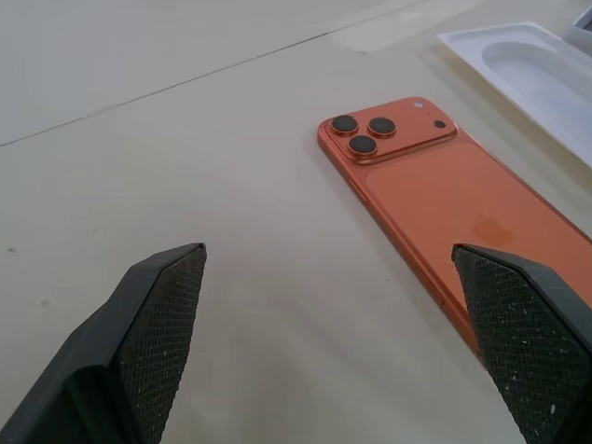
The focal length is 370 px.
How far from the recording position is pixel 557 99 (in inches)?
9.09

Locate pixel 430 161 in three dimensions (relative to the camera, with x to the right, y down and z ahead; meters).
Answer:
(0.066, -0.029, 0.179)

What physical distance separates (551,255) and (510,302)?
0.090 meters

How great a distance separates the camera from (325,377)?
120mm

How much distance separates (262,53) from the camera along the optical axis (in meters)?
0.269

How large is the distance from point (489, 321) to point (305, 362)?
0.062m

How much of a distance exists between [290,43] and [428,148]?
155 mm

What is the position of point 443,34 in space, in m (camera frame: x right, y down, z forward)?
(0.111, -0.142, 0.274)

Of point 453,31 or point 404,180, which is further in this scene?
point 453,31

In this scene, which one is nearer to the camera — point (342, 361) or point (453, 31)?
point (342, 361)

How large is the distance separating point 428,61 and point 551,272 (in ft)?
0.767

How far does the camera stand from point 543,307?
0.066 m

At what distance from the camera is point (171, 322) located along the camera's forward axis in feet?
0.249

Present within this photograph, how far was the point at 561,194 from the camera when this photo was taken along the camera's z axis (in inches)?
7.15

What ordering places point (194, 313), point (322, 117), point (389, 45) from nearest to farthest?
point (194, 313) < point (322, 117) < point (389, 45)

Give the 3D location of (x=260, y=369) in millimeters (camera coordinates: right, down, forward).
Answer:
(-11, 48, 117)

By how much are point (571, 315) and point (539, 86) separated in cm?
23.9

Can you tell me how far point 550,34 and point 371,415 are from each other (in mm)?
307

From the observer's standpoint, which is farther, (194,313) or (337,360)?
(337,360)

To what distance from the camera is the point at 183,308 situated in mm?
84

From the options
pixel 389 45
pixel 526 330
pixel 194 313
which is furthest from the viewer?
pixel 389 45

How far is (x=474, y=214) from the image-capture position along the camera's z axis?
0.515 ft

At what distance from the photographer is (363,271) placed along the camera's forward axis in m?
0.151
